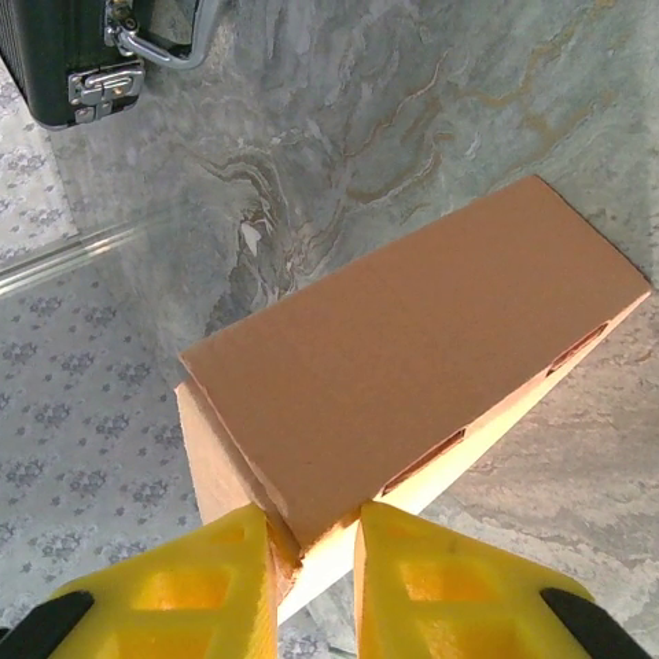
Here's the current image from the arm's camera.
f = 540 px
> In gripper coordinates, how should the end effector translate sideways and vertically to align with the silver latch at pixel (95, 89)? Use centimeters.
11.2 centimeters left / 6.7 centimeters up
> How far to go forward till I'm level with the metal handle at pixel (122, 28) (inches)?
7.7 inches
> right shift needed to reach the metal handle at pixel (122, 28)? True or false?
false
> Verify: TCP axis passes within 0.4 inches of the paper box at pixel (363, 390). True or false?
false
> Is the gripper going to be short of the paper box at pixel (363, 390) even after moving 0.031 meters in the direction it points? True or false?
false
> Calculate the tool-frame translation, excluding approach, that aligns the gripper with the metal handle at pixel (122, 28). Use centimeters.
8.3 centimeters left / 9.2 centimeters up
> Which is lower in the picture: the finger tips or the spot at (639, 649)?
the spot at (639, 649)
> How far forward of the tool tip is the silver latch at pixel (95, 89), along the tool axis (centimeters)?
23.3 centimeters
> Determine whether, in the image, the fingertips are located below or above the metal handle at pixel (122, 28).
below
